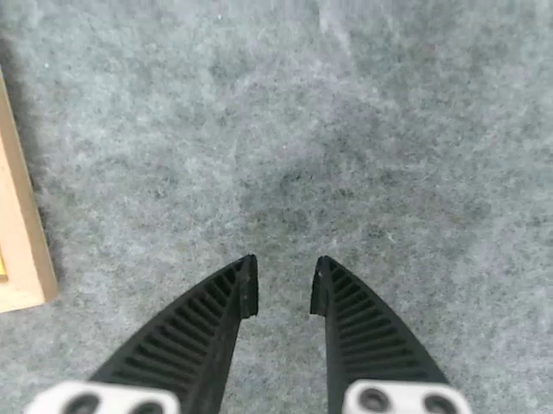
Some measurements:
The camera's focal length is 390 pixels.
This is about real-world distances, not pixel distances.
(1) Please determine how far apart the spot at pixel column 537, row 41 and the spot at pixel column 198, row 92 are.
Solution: 0.118 m
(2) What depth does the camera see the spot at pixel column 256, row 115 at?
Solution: 0.133 m
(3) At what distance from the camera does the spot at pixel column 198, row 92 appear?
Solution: 0.132 m
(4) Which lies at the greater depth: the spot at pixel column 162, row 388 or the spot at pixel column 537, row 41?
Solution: the spot at pixel column 537, row 41
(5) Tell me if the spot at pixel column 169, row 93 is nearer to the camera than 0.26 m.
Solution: yes
